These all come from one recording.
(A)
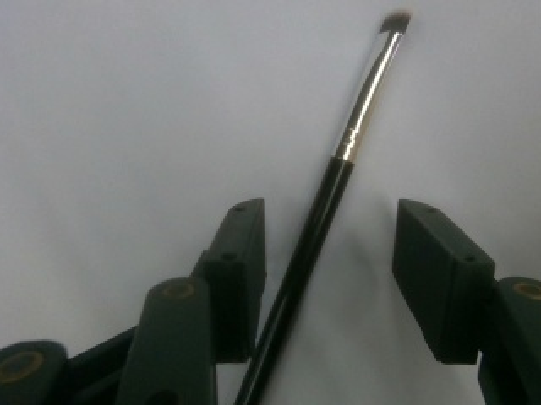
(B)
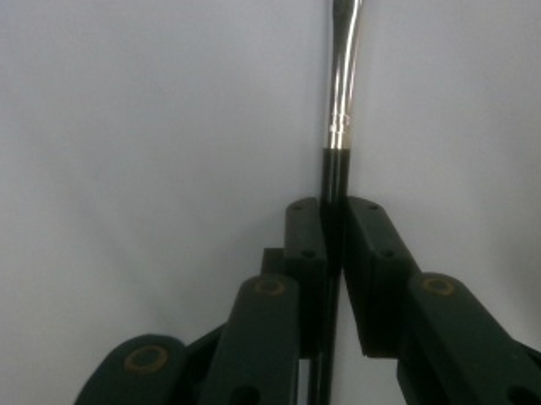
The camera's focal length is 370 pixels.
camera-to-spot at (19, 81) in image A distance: 0.124 m
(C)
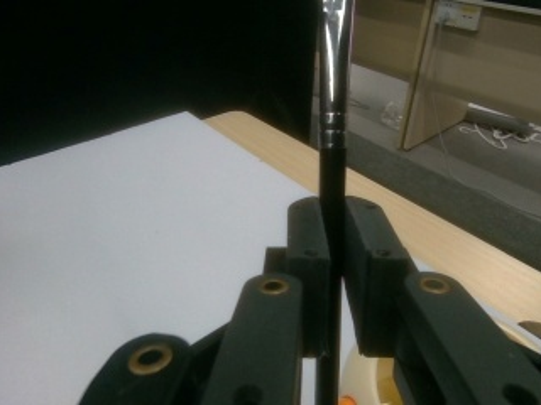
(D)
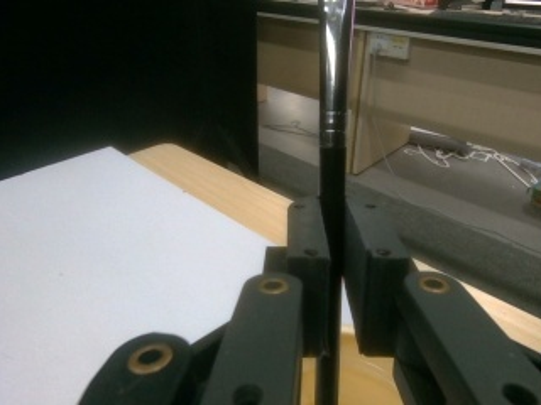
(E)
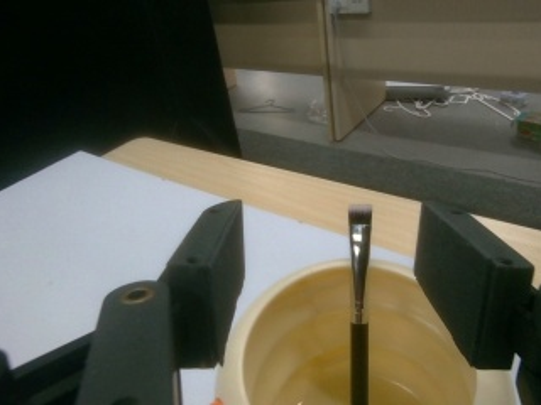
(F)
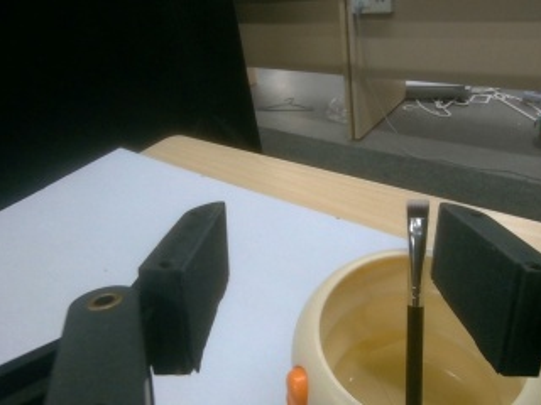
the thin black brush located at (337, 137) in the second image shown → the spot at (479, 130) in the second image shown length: 0.041 m
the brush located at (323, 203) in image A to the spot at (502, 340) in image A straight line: 0.062 m
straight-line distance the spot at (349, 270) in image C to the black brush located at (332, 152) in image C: 0.028 m
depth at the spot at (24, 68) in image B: 0.109 m
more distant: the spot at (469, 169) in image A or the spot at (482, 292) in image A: the spot at (469, 169) in image A
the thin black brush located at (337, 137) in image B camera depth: 0.102 m
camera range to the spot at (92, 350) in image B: 0.124 m
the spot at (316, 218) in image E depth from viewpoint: 0.373 m
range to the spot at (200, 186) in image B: 0.111 m
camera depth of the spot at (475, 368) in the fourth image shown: 0.047 m
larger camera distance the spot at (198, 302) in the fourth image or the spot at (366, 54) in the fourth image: the spot at (366, 54) in the fourth image
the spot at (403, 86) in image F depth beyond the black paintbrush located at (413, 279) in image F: 1.969 m
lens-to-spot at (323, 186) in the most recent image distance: 0.442 m
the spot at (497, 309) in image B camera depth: 0.110 m
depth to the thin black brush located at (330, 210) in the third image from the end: 0.087 m
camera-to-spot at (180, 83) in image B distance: 0.106 m
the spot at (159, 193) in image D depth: 0.471 m
